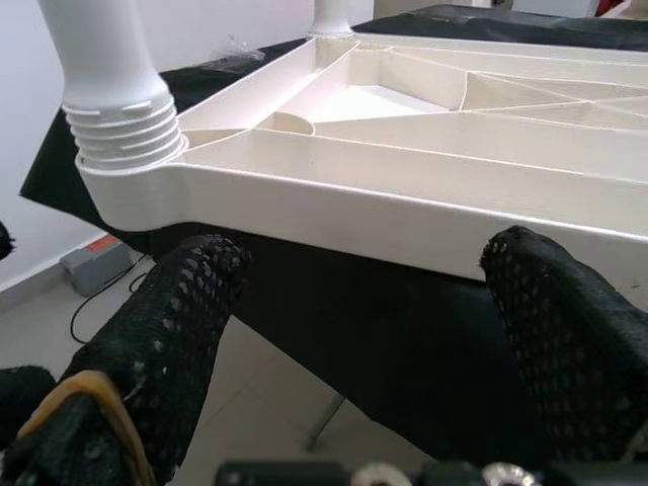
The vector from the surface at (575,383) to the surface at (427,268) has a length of 9.7cm.
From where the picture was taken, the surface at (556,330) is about 7.1cm away.
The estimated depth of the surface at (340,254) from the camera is 19.2cm.
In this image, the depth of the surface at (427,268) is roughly 16.2cm.
